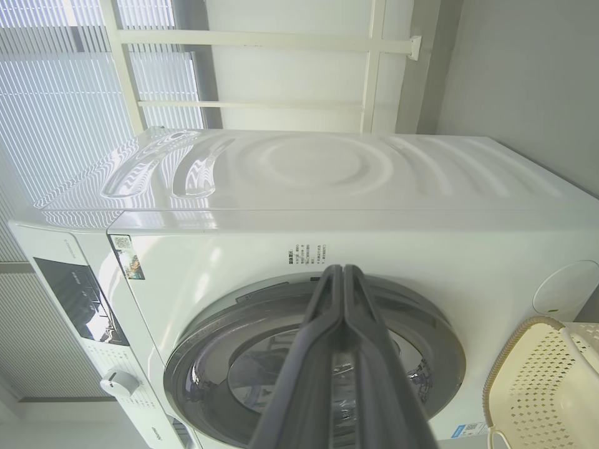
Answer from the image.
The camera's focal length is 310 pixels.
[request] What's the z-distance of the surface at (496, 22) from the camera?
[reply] Roughly 29.1 in
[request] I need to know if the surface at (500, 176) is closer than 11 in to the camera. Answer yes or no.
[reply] No
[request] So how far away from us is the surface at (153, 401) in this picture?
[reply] Roughly 21.8 in
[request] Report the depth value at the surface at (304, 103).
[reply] Roughly 48.6 in
